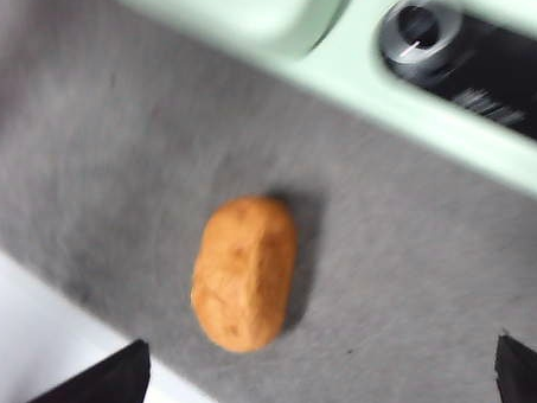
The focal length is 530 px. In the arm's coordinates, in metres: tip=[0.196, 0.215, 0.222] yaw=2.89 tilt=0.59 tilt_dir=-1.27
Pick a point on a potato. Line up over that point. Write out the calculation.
Potato: pixel (245, 258)
Spot straight below the gripper: (436, 321)
Offset right in the image ≈ -0.095 m
Offset up in the image ≈ 0.033 m
Image right, in the arm's axes = (cos(yaw), sin(yaw)) = (cos(2.89), sin(2.89)) = (-0.969, 0.249)
Image up, in the arm's axes = (-sin(yaw), cos(yaw)) = (-0.249, -0.969)
Move = offset right · image right + offset up · image up = -0.095 · (-0.969, 0.249) + 0.033 · (-0.249, -0.969) = (0.084, -0.056) m
Target = tip + move = (0.196, 0.215) + (0.084, -0.056) = (0.280, 0.159) m
Length of the move = √(0.084² + (-0.056)²) = 0.101 m
Lined up before the move (within 0.02 m)? 0.101 ≥ 0.02, so no
